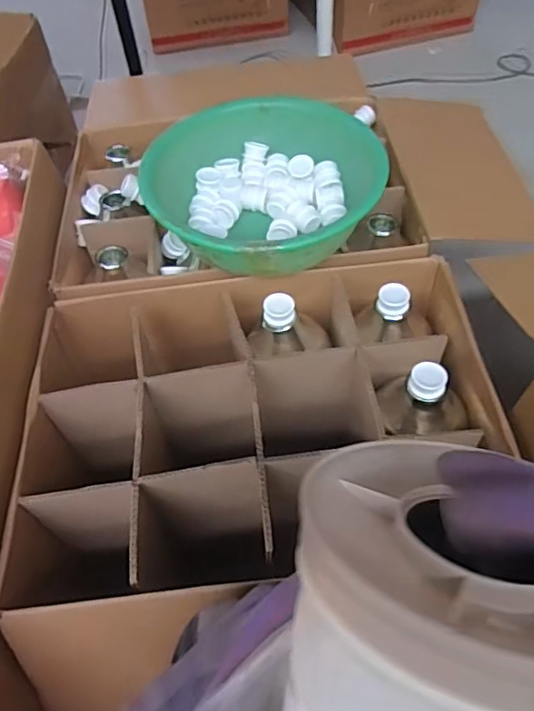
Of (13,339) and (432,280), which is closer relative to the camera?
(13,339)

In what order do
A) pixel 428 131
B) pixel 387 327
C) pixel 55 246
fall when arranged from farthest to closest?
pixel 428 131 → pixel 55 246 → pixel 387 327

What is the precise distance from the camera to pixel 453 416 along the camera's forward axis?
30.15 inches

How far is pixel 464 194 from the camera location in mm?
1015

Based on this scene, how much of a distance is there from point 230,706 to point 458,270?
2.596 feet

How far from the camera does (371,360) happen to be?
2.502 ft

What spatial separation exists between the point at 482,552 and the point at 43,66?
5.564 feet

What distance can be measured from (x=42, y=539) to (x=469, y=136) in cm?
99.3

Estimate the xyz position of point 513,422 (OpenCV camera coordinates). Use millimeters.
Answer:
(293, 79, 670)

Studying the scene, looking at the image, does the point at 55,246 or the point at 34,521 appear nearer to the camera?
the point at 34,521

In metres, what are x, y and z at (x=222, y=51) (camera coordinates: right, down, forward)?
(-0.166, -1.150, 2.127)

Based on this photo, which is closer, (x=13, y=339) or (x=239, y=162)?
(x=13, y=339)

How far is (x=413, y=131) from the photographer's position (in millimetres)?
1099

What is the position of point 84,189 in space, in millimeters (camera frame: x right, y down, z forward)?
(-347, -316, 1069)

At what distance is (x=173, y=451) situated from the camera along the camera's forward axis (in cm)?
87.5

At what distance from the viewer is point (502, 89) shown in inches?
75.98

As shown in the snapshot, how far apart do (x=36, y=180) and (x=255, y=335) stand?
0.45 m

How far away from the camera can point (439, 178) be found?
41.08 inches

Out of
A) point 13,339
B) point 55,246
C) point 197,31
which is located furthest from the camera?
point 197,31

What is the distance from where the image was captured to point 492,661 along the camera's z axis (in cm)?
17.8

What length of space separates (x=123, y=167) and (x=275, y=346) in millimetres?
546

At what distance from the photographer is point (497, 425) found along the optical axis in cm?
70.1

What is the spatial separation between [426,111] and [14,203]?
0.79 m
